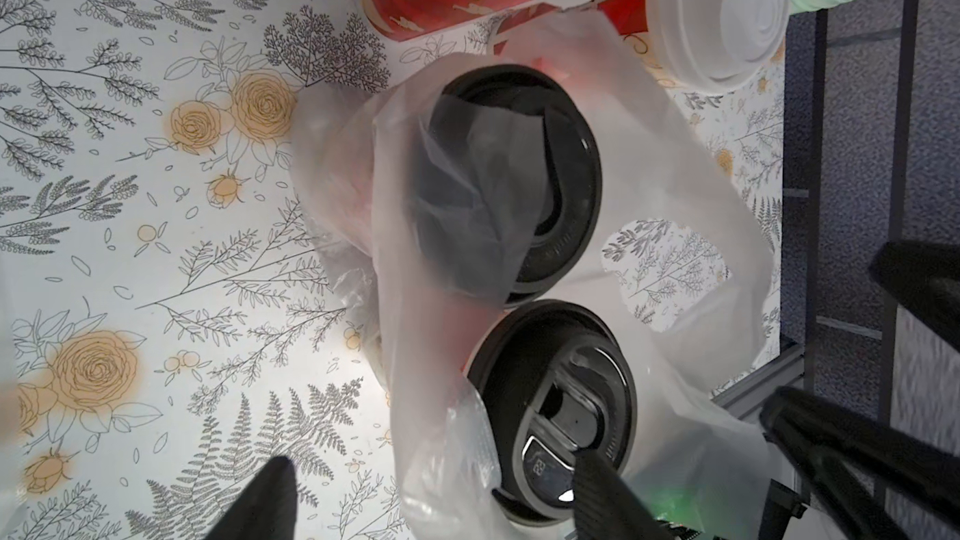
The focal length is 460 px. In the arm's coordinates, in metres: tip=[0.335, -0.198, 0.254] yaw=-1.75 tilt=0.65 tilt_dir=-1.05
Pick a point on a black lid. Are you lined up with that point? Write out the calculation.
Black lid: pixel (551, 374)
Spot straight below the gripper: (245, 276)
Gap right in the image ≈ 0.083 m
Gap up in the image ≈ -0.012 m
Image right, in the arm's axes = (cos(yaw), sin(yaw)) = (cos(-1.75), sin(-1.75)) = (-0.178, -0.984)
Image up, in the arm's axes = (-sin(yaw), cos(yaw)) = (0.984, -0.178)
Move = gap right × image right + gap up × image up = 0.083 × (-0.178, -0.984) + (-0.012) × (0.984, -0.178) = (-0.027, -0.080) m
New position = tip + move = (0.335, -0.198) + (-0.027, -0.080) = (0.308, -0.278) m
Length of the move = √((-0.027)² + (-0.080)²) = 0.084 m
Lined up (within 0.02 m)? 0.084 ≥ 0.02, so no
